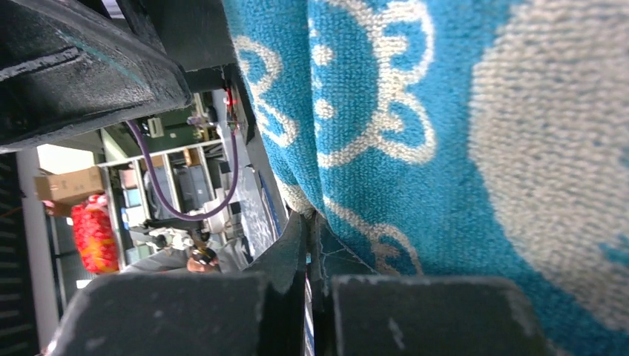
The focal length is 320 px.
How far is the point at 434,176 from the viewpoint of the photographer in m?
0.076

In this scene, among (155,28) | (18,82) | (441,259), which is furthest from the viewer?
(155,28)

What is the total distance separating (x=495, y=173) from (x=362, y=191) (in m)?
0.040

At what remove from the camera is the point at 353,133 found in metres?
0.091

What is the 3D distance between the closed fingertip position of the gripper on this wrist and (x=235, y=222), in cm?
77.1

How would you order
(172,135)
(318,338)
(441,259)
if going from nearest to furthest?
1. (318,338)
2. (441,259)
3. (172,135)

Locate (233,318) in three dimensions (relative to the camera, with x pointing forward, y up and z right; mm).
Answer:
(32, -14, -8)

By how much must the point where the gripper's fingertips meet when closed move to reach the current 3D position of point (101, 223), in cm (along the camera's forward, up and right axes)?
(292.7, -41.3, -204.5)

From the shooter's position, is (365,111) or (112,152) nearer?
(365,111)

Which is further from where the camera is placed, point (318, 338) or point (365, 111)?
point (365, 111)

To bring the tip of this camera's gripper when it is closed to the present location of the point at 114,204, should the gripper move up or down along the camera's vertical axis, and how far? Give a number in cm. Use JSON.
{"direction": "down", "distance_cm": 23.9}

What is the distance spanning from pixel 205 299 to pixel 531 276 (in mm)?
63

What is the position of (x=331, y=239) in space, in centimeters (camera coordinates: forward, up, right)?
(10.3, -2.0, 0.6)

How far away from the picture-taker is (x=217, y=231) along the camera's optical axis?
1.082 metres

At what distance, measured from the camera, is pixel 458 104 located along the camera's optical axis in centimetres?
6.4

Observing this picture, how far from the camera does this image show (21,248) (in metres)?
3.009

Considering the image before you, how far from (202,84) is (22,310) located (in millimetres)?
3688

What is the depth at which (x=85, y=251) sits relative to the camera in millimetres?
3016

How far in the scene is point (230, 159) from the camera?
73.9cm

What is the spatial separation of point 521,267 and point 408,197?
30mm

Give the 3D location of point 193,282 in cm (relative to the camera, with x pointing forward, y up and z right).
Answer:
(3.4, -1.1, -1.3)

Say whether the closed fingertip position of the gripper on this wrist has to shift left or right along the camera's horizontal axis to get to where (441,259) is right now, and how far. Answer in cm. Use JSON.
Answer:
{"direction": "right", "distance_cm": 3.5}

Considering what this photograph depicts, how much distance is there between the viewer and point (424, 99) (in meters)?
0.072

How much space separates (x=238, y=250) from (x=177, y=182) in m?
2.778

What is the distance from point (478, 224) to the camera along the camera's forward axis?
7.0cm

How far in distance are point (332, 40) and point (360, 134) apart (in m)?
0.026

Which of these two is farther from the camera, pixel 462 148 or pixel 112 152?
pixel 112 152
